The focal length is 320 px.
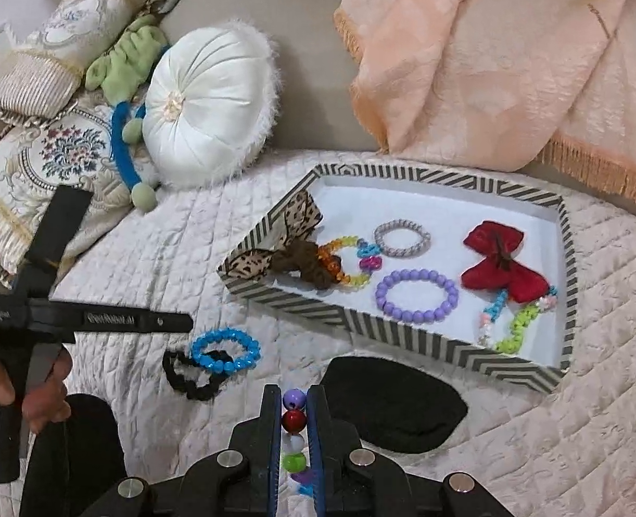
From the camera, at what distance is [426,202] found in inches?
14.79

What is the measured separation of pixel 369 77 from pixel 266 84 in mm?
195

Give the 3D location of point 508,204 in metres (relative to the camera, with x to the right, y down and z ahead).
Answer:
(0.223, -0.071, 0.328)

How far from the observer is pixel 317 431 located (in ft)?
0.268

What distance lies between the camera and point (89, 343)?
35.3 centimetres

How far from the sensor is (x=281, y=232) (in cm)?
35.4

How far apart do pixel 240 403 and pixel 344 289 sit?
0.140 meters

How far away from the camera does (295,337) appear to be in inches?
10.85

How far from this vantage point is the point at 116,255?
0.522 meters

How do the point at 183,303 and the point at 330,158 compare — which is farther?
the point at 330,158

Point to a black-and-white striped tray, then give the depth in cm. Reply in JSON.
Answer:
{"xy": [388, 327], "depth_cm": 22.7}

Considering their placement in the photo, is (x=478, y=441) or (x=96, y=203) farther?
(x=96, y=203)

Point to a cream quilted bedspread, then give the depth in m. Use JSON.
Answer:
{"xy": [517, 465], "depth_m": 0.147}

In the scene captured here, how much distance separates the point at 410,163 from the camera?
474 mm

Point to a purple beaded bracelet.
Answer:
(416, 294)

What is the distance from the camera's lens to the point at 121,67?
648 mm

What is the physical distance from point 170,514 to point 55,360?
0.558 feet

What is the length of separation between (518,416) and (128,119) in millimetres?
917

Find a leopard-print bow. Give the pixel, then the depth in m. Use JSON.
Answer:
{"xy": [278, 246], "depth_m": 0.346}

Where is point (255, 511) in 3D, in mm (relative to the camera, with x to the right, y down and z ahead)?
(-12, 53, 51)

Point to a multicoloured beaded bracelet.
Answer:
(294, 438)

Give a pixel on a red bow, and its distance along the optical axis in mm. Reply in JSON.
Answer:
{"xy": [499, 262], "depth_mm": 255}

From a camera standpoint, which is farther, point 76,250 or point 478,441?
point 76,250
